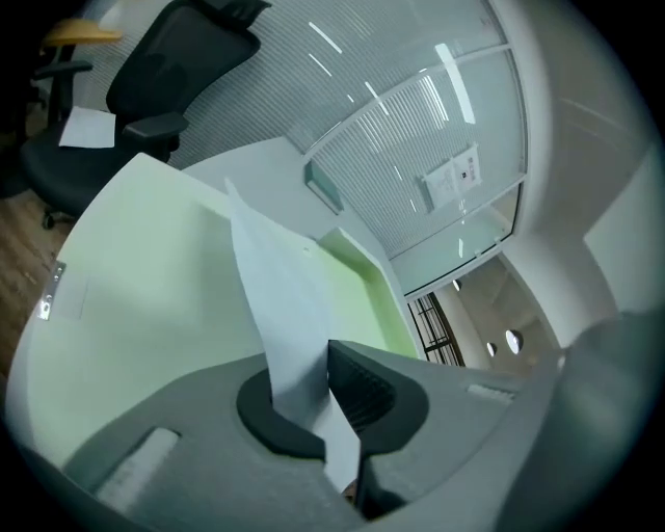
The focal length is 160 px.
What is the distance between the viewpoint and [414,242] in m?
1.294

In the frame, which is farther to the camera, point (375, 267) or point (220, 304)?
point (375, 267)

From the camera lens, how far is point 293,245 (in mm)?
247

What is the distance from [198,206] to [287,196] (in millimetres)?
217

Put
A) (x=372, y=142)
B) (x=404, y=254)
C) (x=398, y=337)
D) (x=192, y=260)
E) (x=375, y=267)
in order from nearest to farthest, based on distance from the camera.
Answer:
(x=192, y=260)
(x=398, y=337)
(x=375, y=267)
(x=372, y=142)
(x=404, y=254)

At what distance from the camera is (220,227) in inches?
6.07

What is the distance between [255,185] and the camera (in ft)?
0.821

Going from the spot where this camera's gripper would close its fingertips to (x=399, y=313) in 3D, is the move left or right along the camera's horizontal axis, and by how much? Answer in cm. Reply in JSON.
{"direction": "right", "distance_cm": 15.4}

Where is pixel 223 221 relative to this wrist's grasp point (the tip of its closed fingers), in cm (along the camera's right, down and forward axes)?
(-13.4, -10.4, 5.1)

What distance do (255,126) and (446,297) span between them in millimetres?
6399

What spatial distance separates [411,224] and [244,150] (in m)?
1.210

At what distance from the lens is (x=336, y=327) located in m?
0.227

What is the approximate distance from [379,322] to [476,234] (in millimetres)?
1777

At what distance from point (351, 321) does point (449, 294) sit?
20.466ft

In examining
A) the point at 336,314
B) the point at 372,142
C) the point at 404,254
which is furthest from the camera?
the point at 404,254

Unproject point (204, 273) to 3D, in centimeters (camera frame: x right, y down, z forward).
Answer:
(-11.3, 0.8, 11.8)

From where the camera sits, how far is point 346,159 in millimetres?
774

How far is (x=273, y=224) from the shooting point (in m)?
0.232

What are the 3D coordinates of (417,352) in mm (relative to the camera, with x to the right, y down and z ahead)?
(192, 197, 297)

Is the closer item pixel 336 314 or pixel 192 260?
pixel 192 260

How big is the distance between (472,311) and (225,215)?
20.261ft

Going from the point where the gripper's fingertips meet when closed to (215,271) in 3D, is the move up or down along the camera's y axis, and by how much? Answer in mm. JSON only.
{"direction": "up", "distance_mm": 47}

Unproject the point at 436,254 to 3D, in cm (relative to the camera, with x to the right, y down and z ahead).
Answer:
(110.4, -10.9, 145.5)

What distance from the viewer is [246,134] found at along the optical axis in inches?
23.92

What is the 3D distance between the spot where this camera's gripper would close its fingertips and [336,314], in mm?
141

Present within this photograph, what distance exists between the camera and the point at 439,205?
3.365ft

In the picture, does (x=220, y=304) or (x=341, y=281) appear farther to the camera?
(x=341, y=281)
